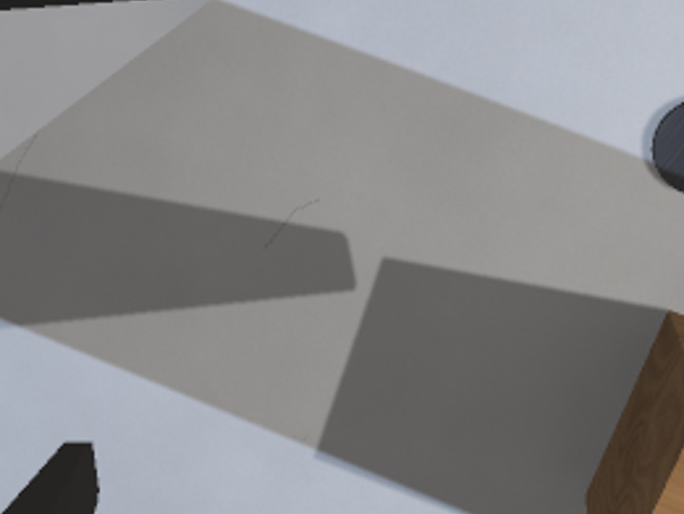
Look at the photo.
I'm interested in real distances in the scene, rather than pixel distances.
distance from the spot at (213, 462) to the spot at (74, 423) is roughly 4 centimetres
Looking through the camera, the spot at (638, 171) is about 21 centimetres away.
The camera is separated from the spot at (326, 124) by 22 centimetres.
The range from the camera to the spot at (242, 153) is 23 centimetres.
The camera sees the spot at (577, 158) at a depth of 21 centimetres.
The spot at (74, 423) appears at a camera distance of 26 centimetres.
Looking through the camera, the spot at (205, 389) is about 25 centimetres away.
